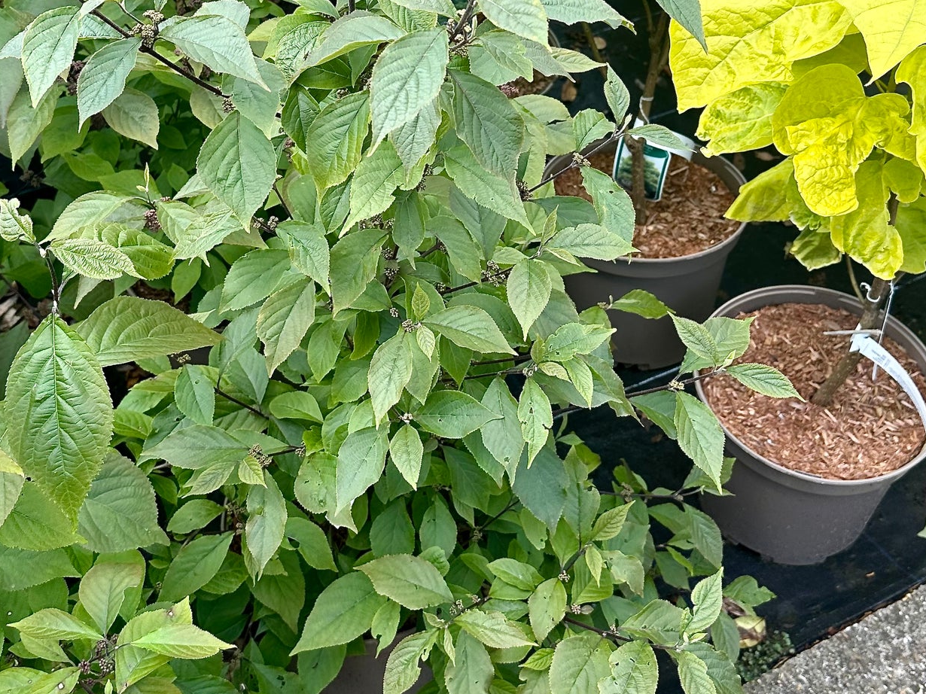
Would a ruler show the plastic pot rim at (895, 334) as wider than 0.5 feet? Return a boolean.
True
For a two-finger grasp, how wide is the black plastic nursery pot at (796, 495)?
About 0.8 feet.
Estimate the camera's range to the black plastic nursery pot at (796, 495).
About 5.0 feet.
